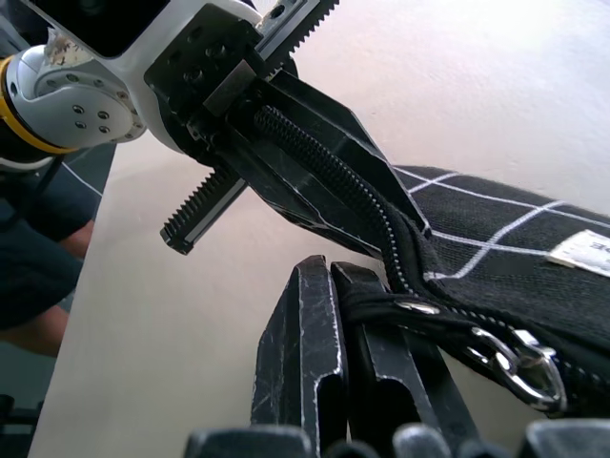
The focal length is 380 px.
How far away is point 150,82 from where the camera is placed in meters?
0.116

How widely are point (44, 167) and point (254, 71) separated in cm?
20.8

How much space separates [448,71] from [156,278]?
0.244 meters

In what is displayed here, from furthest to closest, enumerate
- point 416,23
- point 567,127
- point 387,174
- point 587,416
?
1. point 416,23
2. point 567,127
3. point 387,174
4. point 587,416

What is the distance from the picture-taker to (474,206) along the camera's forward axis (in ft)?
0.385

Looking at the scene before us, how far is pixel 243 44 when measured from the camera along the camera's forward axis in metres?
0.117

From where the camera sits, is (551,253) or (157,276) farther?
(157,276)

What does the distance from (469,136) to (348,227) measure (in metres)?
0.157

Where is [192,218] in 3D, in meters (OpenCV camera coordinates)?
(-0.037, -0.004, 0.129)

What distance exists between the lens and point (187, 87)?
0.388 feet

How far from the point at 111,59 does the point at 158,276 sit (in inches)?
6.36

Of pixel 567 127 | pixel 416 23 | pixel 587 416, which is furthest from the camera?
pixel 416 23

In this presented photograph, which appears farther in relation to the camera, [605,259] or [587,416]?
[605,259]

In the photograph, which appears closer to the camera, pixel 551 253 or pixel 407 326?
pixel 407 326

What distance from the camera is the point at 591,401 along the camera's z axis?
6.5 cm

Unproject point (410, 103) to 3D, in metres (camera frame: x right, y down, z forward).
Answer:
(0.075, -0.085, 0.255)

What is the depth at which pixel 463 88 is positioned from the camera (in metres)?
0.244

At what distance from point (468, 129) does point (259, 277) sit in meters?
0.151

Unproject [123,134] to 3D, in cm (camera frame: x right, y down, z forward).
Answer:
(-10.0, -5.4, 21.1)

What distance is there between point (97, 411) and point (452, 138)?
255 millimetres

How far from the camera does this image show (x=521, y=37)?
0.824 ft

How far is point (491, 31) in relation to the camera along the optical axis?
267 millimetres

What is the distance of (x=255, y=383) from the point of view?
6.4 centimetres
